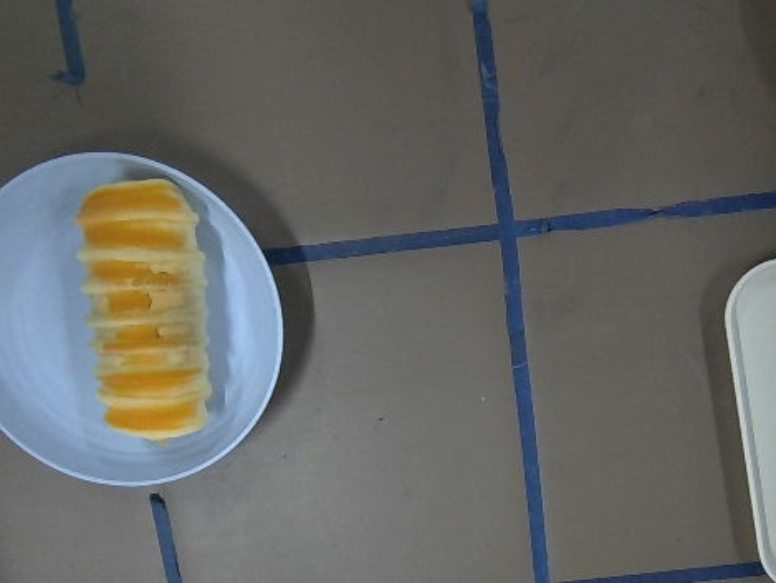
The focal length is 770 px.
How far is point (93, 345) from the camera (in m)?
0.446
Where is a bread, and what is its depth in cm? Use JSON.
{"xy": [146, 282], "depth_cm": 43.5}
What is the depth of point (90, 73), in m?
0.453
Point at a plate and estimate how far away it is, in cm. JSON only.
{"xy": [32, 355], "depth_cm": 48.7}
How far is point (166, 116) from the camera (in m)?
0.459
